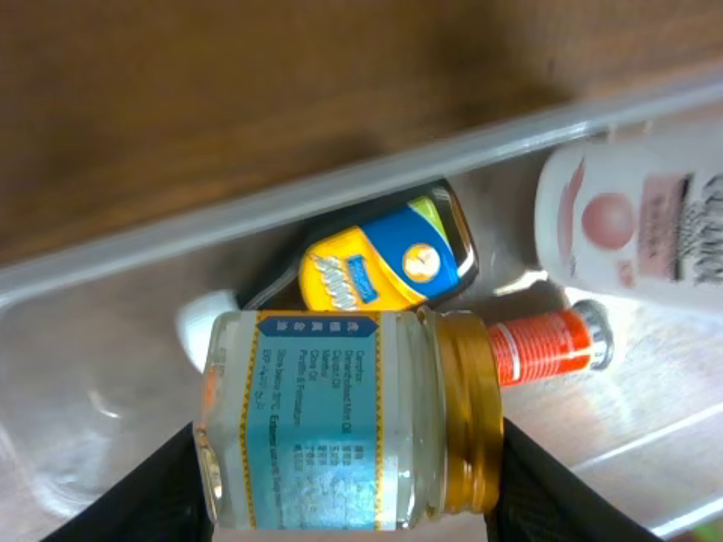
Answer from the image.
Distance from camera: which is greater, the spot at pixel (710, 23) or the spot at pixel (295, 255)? the spot at pixel (710, 23)
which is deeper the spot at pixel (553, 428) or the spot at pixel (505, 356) the spot at pixel (553, 428)
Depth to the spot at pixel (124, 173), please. 18.8 cm
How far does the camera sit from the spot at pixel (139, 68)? 18.1 cm
